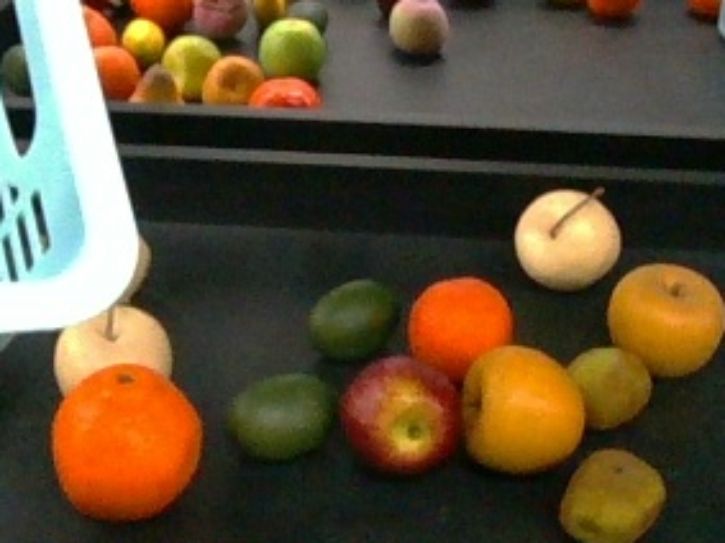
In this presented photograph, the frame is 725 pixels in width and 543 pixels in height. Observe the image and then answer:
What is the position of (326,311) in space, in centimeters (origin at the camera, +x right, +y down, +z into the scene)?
(-2.9, 3.1, 80.6)

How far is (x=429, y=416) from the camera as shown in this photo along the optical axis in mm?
676

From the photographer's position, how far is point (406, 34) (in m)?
1.505

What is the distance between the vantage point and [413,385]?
2.244ft

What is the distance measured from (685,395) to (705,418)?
0.090 ft

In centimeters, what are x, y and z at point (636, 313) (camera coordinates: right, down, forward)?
(20.9, 3.2, 80.0)

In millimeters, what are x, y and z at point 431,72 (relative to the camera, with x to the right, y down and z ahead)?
(97, -287, 1480)

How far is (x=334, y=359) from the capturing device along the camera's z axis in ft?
2.671

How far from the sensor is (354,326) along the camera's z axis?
31.46 inches

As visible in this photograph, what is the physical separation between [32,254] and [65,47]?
8.9cm

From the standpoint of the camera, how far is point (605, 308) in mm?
895

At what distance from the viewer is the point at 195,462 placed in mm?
659

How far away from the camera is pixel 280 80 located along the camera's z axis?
4.047ft

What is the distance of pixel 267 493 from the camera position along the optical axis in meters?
0.683

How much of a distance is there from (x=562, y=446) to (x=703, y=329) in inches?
6.83

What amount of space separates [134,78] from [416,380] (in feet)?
2.326

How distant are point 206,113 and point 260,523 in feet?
1.717

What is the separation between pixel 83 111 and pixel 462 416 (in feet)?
1.345
